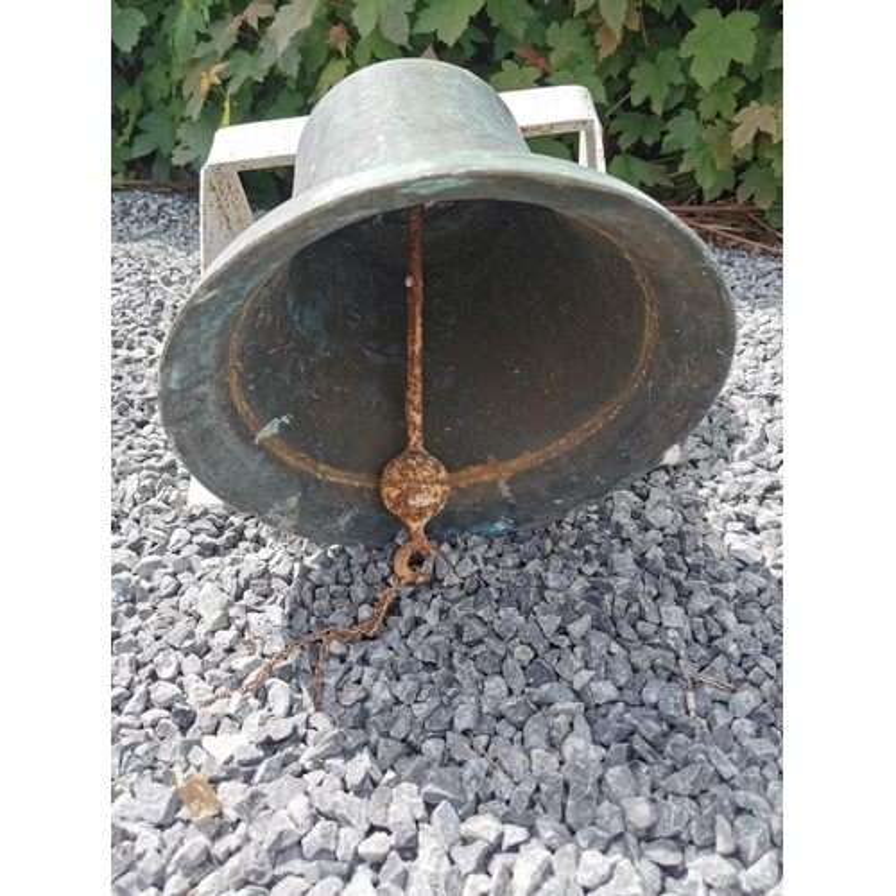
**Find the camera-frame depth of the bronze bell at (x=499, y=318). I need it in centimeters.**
~121 centimeters

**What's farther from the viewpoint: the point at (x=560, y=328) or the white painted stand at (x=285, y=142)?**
the white painted stand at (x=285, y=142)

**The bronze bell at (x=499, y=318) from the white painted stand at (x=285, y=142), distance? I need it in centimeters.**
~34 centimeters

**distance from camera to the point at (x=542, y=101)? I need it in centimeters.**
~143 centimeters

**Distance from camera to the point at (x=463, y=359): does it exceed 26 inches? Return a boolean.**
true

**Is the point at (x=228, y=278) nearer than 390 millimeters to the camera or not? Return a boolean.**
false

